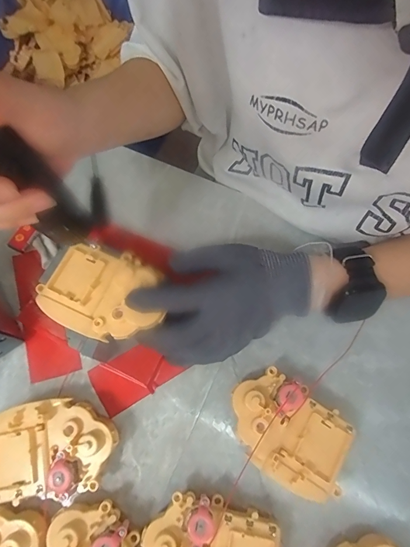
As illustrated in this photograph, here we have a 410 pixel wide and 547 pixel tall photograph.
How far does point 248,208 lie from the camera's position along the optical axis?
14.90 inches

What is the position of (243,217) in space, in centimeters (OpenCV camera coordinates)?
(4.1, -6.0, 37.5)

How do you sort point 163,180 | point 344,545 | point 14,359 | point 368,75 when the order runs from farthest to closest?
point 163,180 > point 14,359 > point 344,545 > point 368,75

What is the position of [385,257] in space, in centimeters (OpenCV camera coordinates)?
(16.1, -1.4, 31.6)

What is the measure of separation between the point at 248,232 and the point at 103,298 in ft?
0.541

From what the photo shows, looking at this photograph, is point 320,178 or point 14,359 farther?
point 14,359

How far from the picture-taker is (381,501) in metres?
0.289

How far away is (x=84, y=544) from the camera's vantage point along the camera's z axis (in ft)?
0.839

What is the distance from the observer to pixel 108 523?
0.264m

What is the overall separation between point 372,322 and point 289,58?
0.772 feet

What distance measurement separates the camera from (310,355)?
327 millimetres

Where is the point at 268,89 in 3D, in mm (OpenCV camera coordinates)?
(45, -129, 248)

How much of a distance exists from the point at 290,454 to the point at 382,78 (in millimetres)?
264

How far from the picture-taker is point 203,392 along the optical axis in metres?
0.318

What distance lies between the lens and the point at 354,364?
324 mm

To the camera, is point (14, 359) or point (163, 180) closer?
point (14, 359)

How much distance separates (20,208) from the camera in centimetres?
18.8

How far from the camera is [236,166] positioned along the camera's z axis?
0.395 m

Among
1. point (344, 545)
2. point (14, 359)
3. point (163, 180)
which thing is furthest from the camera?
point (163, 180)

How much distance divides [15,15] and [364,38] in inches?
31.29

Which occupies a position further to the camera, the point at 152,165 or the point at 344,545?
the point at 152,165

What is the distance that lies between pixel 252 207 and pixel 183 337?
168 mm

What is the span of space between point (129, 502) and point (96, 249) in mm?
211
